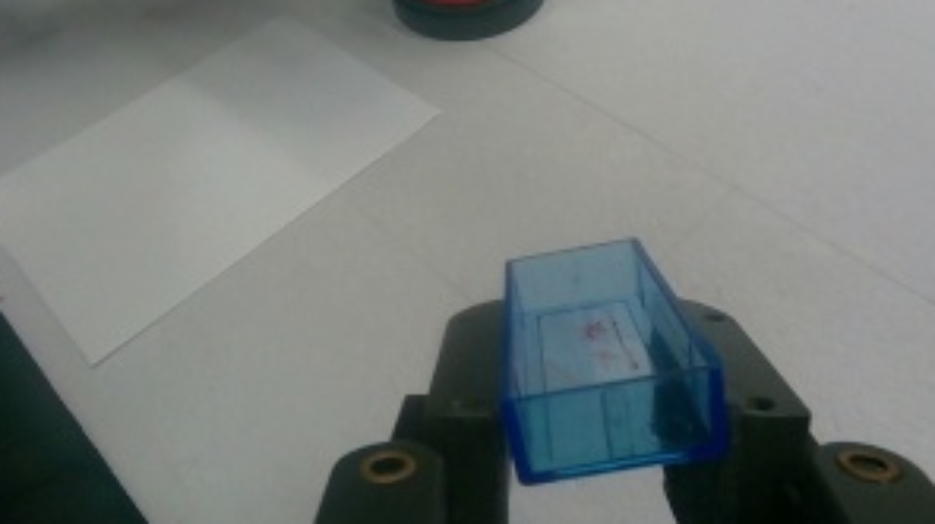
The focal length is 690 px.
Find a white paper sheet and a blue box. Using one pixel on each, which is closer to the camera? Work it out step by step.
White paper sheet: pixel (146, 203), depth ≈ 24.9 cm
Blue box: pixel (623, 411), depth ≈ 7.6 cm
Compare the depths: 7.6 < 24.9
Closer to the camera: blue box
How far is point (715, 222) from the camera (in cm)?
22.6
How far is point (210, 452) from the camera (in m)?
0.20
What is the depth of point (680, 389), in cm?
7.6
